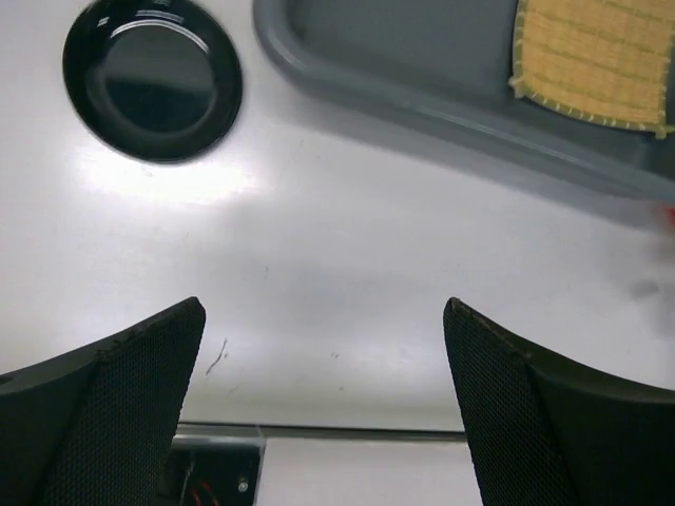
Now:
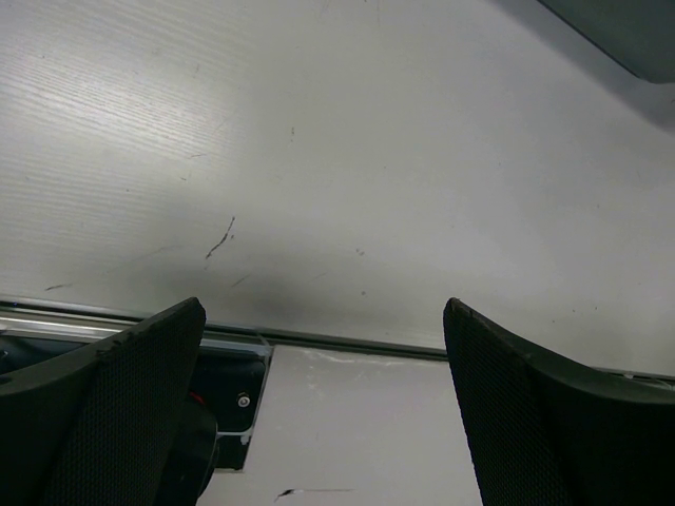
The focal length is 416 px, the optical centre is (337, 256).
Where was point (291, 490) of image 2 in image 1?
out of view
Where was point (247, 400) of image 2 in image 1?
[246, 485]
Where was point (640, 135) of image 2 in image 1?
[604, 217]
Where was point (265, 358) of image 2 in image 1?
[259, 448]
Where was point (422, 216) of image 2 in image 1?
[388, 319]
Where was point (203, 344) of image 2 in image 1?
[208, 441]
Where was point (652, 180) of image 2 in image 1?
[625, 255]
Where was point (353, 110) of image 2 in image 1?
[316, 244]
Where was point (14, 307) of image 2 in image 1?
hidden
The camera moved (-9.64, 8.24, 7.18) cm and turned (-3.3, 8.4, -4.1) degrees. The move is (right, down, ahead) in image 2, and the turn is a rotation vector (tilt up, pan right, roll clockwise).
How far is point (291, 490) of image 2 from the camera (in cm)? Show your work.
Same point in image 1: out of view, so can't triangulate
Depth ~ 40.2 cm
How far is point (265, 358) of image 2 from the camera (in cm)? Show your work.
Same point in image 1: (259, 448)
Lens distortion: small
Corrected for the turn = (259, 448) rotated by (3.3, -8.4, 4.1) degrees = (183, 419)
Shift in x = 183 - 265 = -82 px
Pixels from centre = 183 - 337 = -154 px
Depth = (focal length * move right - pixels from centre * move ahead) / shift = (416 * (-9.64) - (-154) * 7.18) / (-82) = (-4010.24 - (-1105.72)) / (-82) = -2904.52 / (-82) = 35.4 cm
